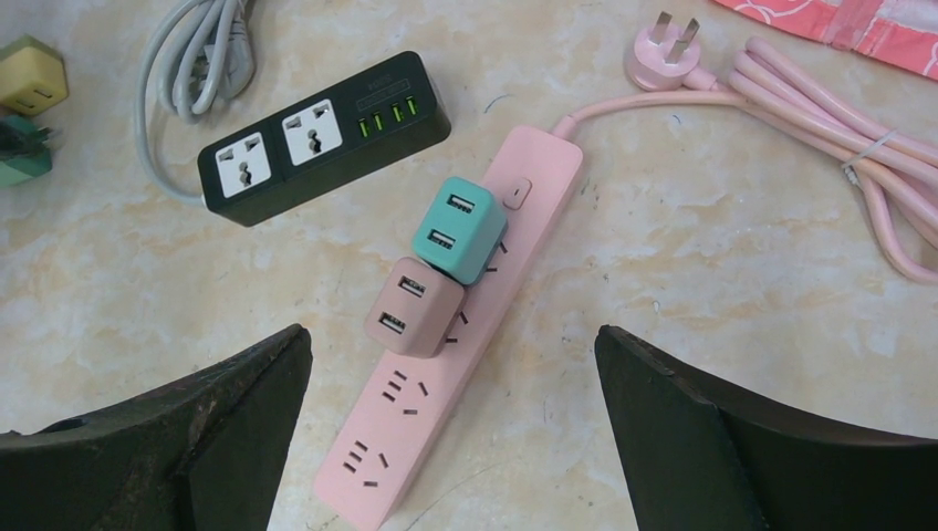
Are the fingers to the left of the small yellow adapter?
Answer: No
The plug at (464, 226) stays put; if you carried the small yellow adapter there, would you move it right or left across the image?
Answer: Right
In the image, is the black power strip down or up with respect to the plug?
Answer: Up
In terms of horizontal position, is the gripper to the right of the black power strip?
Answer: Yes
Would you say the plug is closer to the viewer than the small yellow adapter, or farther from the viewer?
Answer: Closer
